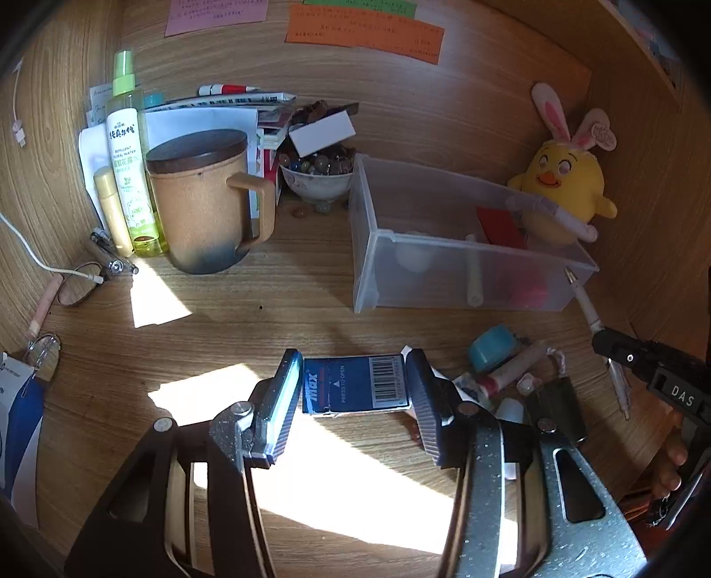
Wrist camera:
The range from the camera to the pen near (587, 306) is 16 cm.
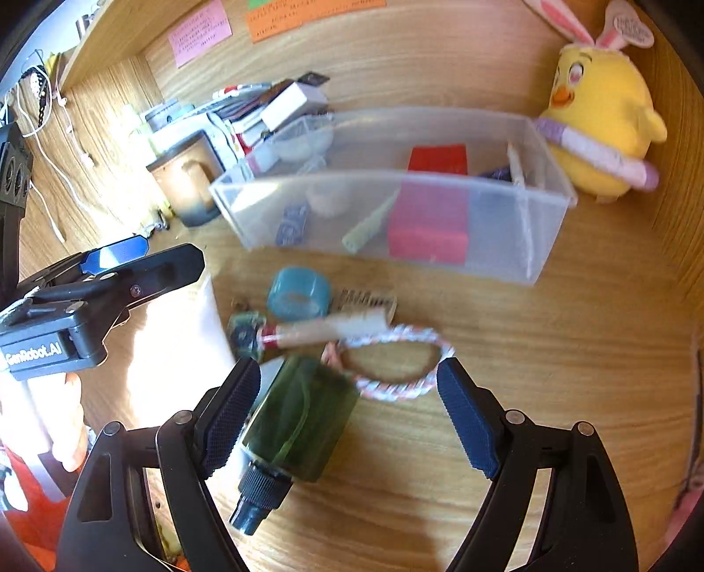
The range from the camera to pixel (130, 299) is 8 cm.
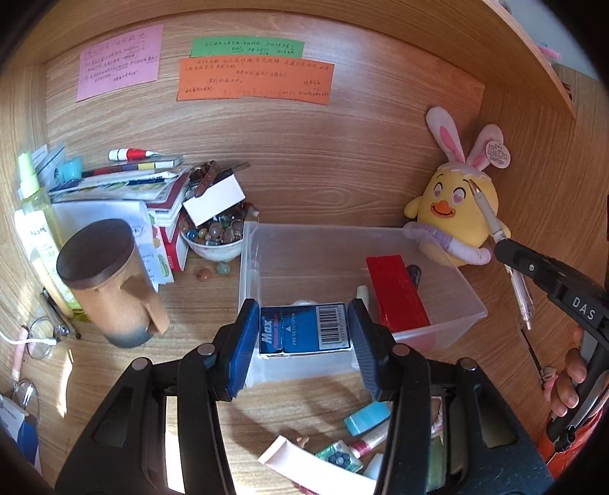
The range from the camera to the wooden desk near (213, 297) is 27 cm.
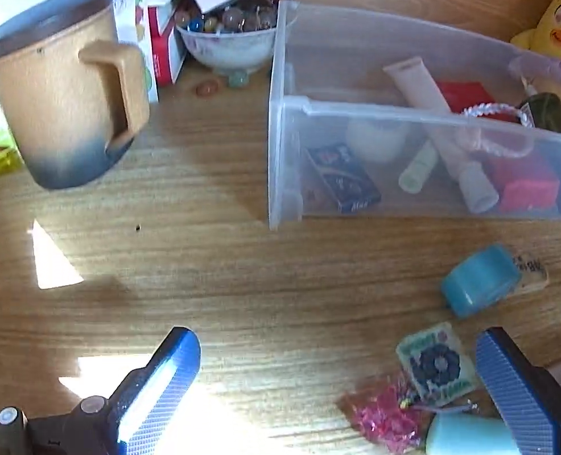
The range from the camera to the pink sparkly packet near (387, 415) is 12 cm.
